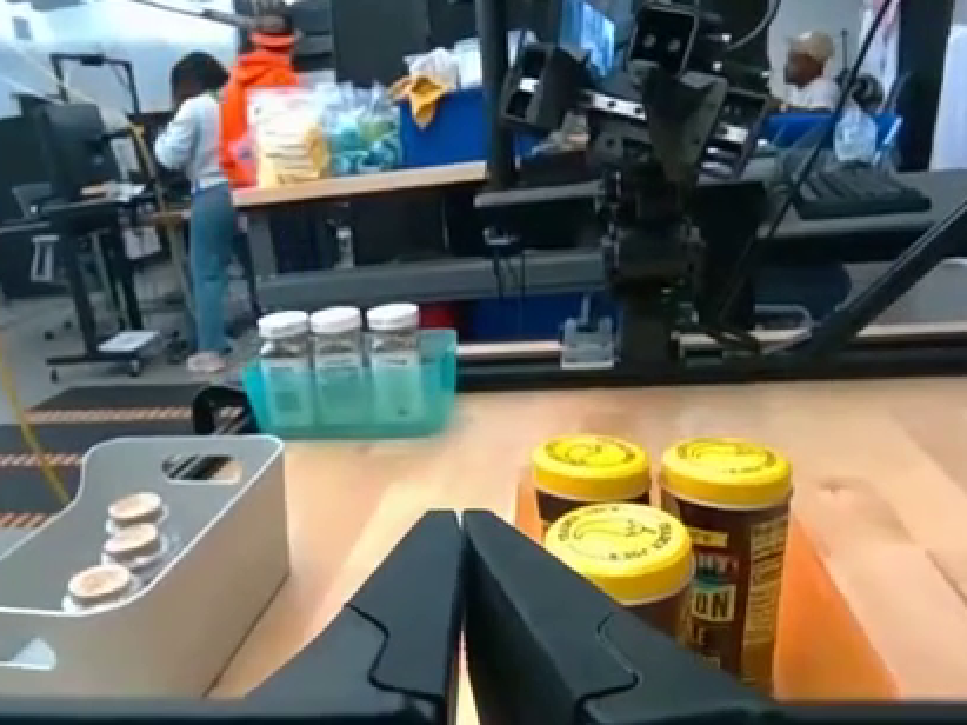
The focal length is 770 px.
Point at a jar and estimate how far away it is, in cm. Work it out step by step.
Pixel: (622, 542)
Edge pixels: (576, 510), (687, 589)
Span in pixels = sqrt((687 - 576)^2 + (589 - 510)^2) = 136 px
Physical span ≈ 4.6 cm
Distance = focal length * physical span / span in pixels = 770 * 4.6 / 136 = 26.0 cm
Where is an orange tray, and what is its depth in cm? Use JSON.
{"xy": [831, 669], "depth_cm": 33.9}
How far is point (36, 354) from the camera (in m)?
4.813
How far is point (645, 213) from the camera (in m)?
0.671
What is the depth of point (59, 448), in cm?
325.4
